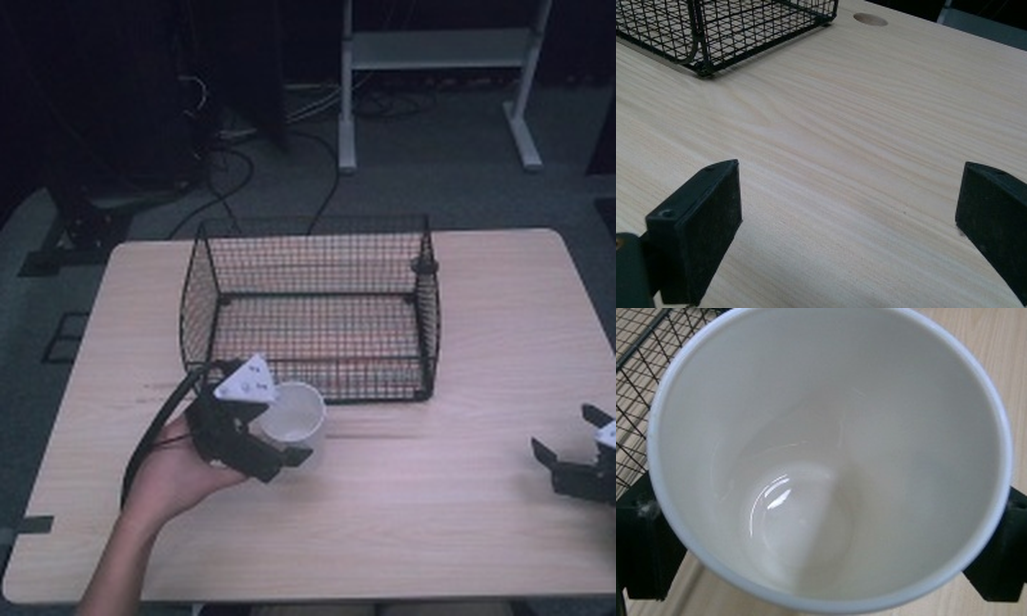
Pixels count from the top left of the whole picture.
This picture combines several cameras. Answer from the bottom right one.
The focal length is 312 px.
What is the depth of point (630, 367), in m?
0.276
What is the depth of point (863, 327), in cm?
7.0
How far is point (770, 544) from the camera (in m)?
0.127
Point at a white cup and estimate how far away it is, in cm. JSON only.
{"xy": [829, 450], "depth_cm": 12.3}
